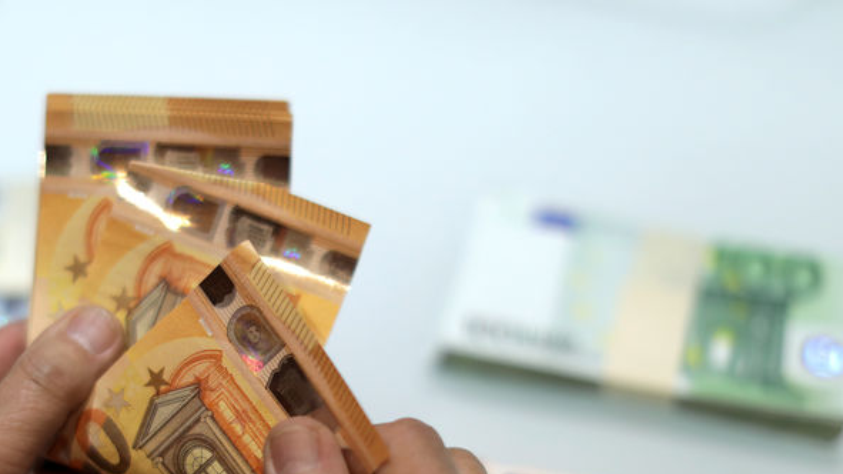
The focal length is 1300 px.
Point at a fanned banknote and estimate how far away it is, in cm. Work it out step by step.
Position in the image: (216, 396)
Edge pixels: (53, 459), (321, 350)
Apparent span = √((321 − 53)² + (459 − 350)²) = 289 px
Real span ≈ 8.6 cm
Depth = focal length × real span ÷ apparent span = 1300 × 8.6 ÷ 289 = 38.7 cm
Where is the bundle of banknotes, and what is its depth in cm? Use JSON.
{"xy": [196, 293], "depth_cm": 37.5}
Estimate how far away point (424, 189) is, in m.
0.554
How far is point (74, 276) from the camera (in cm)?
41.5
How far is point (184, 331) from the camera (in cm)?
38.1
